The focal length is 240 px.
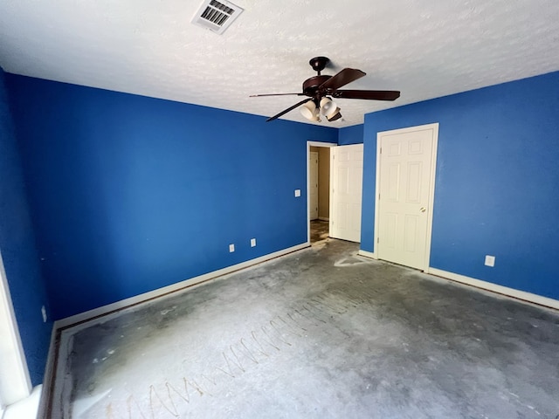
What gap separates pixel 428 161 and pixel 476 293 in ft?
5.76

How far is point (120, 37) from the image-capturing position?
1.57 meters

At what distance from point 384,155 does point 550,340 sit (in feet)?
8.72

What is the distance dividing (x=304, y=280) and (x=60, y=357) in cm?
254

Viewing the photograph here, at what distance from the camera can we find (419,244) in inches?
136

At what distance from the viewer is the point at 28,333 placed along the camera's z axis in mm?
1572

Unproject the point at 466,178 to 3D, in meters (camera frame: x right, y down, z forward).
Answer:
(2.35, -0.39, 2.95)

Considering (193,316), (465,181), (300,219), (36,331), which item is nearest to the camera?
(36,331)

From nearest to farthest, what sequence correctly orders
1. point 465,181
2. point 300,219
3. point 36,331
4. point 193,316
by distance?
point 36,331
point 193,316
point 465,181
point 300,219

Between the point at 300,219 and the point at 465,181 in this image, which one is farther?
the point at 300,219

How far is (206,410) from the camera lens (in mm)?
1497

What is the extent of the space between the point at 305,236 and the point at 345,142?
2.13 m

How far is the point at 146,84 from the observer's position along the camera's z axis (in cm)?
234

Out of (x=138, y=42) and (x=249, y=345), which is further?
(x=249, y=345)

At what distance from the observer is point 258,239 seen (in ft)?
12.8

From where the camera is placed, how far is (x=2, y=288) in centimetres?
133

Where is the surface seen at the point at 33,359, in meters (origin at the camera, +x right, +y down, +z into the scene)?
(-1.65, 1.00, 1.57)

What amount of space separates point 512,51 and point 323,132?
3003 millimetres

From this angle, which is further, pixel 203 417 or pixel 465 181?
pixel 465 181

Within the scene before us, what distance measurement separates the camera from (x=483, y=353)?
74.7 inches

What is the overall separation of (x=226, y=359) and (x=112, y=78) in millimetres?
2682

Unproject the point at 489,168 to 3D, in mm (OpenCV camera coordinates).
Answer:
(2481, -480, 2777)

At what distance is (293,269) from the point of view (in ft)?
12.0
